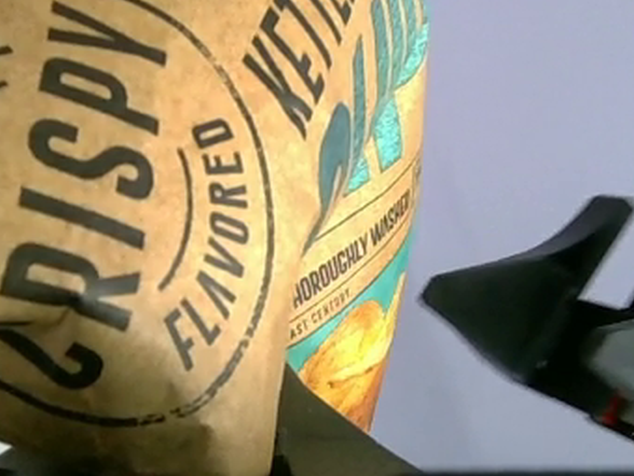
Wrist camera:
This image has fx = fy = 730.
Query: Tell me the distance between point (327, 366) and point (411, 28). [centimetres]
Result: approx 6 centimetres
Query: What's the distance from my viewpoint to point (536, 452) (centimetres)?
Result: The camera is 75 centimetres from point (536, 452).
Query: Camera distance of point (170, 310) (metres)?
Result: Looks like 0.07 metres.
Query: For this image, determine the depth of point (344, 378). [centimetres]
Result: Approximately 14 centimetres.
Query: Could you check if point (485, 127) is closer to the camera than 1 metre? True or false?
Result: true
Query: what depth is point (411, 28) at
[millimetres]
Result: Somewhere near 131 millimetres.
